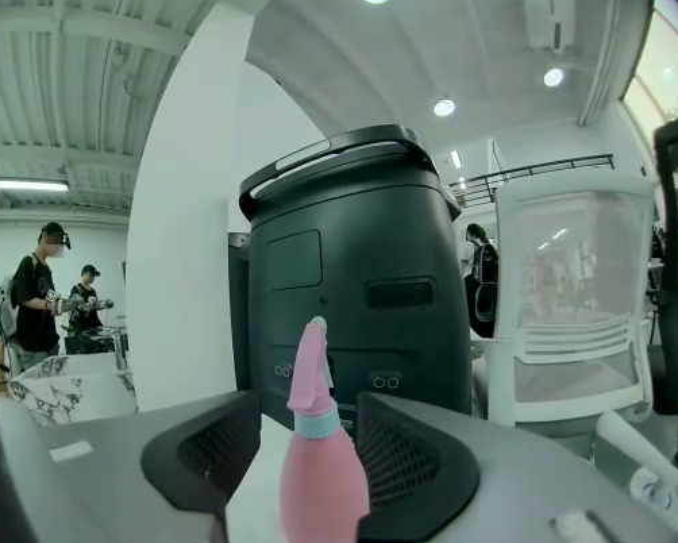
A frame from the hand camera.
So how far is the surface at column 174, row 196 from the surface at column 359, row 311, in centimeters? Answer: Approximately 50.3 centimeters.
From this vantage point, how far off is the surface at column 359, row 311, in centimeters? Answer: 38.0 centimeters, roughly.
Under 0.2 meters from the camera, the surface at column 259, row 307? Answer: no
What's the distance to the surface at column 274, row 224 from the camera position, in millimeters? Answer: About 486 millimeters.
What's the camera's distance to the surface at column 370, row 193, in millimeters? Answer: Depth: 410 millimeters.
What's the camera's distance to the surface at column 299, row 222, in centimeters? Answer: The depth is 45.6 centimeters.
